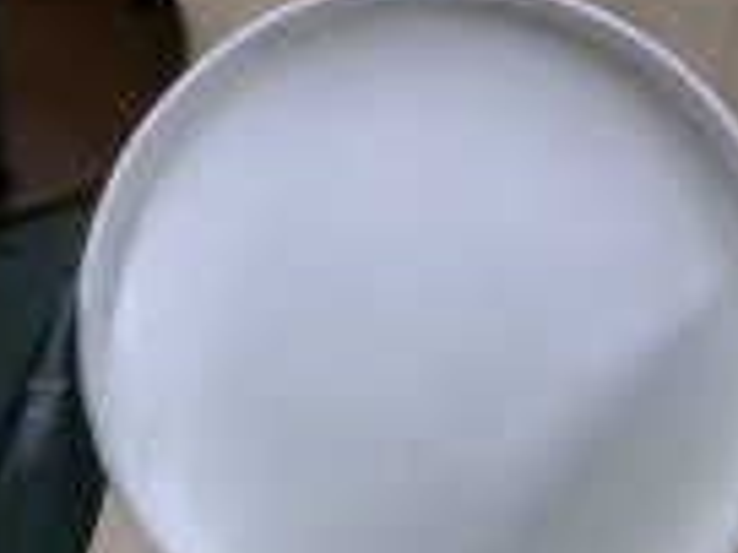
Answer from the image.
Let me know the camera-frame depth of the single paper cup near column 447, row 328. about 85mm
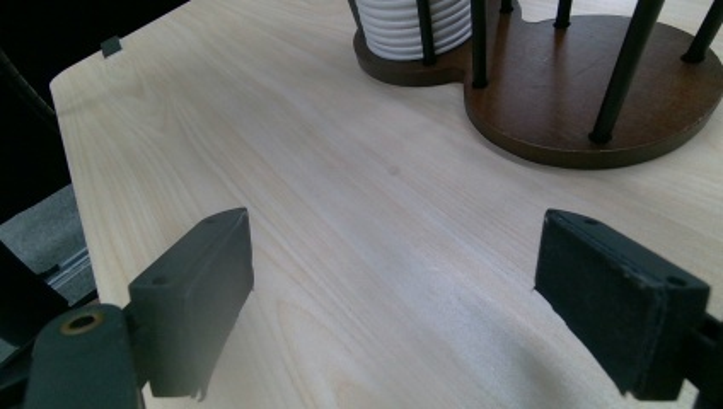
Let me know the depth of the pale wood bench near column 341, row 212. about 177mm
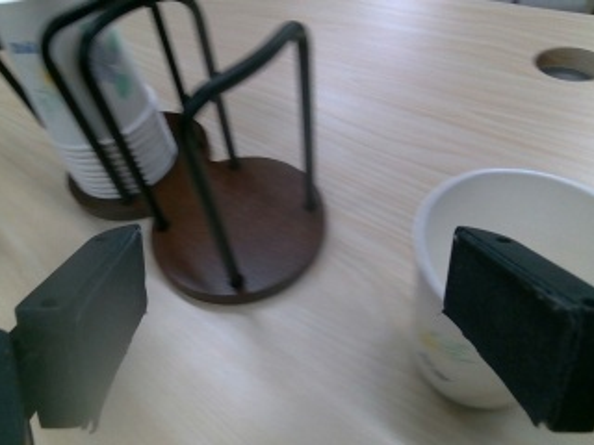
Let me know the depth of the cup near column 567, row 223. about 155mm
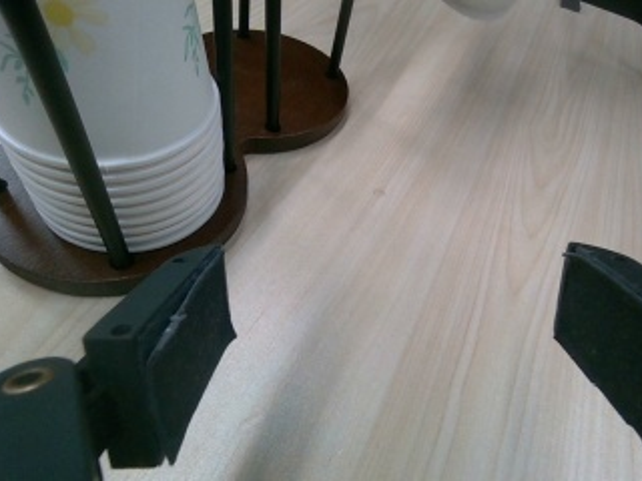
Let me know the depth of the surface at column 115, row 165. about 137mm
